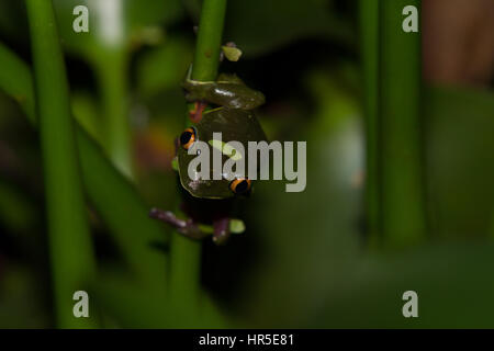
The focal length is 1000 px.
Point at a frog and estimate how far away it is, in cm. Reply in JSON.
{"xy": [204, 124], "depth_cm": 21.3}
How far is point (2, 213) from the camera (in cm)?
29.7
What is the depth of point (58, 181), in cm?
20.4
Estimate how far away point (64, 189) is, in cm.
20.5
